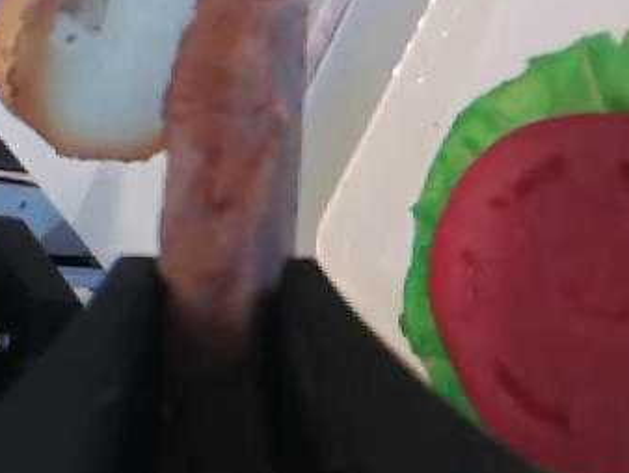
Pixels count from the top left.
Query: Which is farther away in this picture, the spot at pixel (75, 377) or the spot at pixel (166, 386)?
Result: spot at pixel (166, 386)
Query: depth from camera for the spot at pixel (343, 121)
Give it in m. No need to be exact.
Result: 0.30
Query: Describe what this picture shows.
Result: A dark gripper holds a long reddish-brown strip above white surfaces, with a pale round piece with a browned edge on the left and a red tomato-like slice on a green leaf on the right.
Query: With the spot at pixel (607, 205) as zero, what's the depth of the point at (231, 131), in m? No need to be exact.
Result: -0.10
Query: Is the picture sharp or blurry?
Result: It is rather blurry, especially near the dark gripper at the bottom.
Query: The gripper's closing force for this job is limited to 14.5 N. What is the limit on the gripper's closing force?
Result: The closing force is limited to 14.5 N.
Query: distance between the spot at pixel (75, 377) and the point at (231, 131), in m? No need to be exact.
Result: 0.03
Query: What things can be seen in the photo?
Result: A dark gripper, a long reddish-brown piece that looks like food, a round pale piece with a browned edge, a red tomato-like slice, a green lettuce-like leaf and white surfaces are in view.
